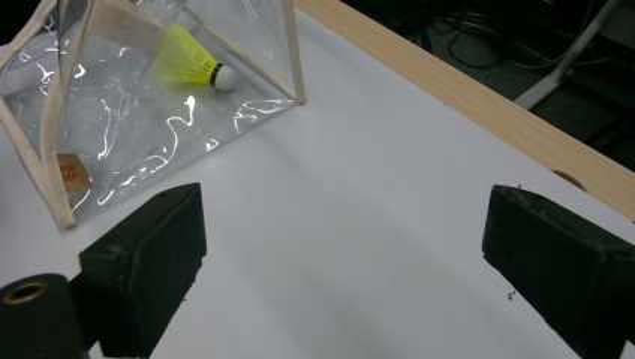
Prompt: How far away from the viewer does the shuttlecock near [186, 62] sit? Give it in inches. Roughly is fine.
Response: roughly 13 in

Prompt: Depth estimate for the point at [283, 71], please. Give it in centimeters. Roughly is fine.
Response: roughly 38 cm

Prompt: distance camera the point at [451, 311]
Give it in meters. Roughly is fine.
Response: roughly 0.24 m

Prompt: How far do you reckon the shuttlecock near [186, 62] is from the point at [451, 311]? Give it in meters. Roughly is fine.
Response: roughly 0.34 m

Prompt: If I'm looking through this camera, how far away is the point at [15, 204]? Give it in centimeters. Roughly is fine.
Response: roughly 27 cm

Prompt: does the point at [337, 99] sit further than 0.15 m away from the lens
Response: yes

